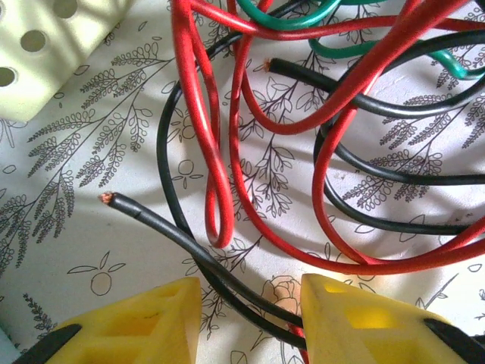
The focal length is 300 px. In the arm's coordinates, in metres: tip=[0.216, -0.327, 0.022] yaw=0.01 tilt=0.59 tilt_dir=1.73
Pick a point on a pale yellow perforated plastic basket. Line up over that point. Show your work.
Pale yellow perforated plastic basket: pixel (49, 37)
Going straight down, the gripper lands at: (250, 290)
Gap right in the image ≈ -0.061 m
Gap up in the image ≈ 0.082 m
Image right, in the arm's axes = (cos(yaw), sin(yaw)) = (cos(0.01), sin(0.01)) = (1.000, 0.010)
Image up, in the arm's axes = (-sin(yaw), cos(yaw)) = (-0.010, 1.000)
Move = gap right * image right + gap up * image up = -0.061 * (1.000, 0.010) + 0.082 * (-0.010, 1.000) = (-0.062, 0.081) m
Target = tip + move = (0.216, -0.327) + (-0.062, 0.081) = (0.154, -0.246) m
Distance to move = sqrt((-0.062)^2 + 0.081^2) = 0.102 m
Lined up already (within 0.02 m)? 0.102 >= 0.02, so no
